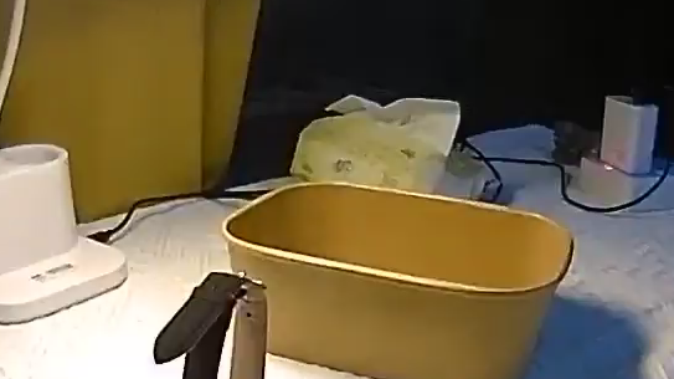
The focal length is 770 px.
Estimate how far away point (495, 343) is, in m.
0.31
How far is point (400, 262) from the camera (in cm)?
43.7
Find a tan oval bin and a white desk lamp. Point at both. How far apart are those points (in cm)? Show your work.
Tan oval bin: pixel (421, 292), depth ≈ 31.4 cm
White desk lamp: pixel (14, 259), depth ≈ 43.2 cm
Offset in the image plane ≈ 21.5 cm
Depth offset = 43.2 − 31.4 = 11.8 cm
Distance = √(offset in the image plane² + depth offset²) = √(21.5² + 11.8²) = 24.5 cm
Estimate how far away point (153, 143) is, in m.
0.55
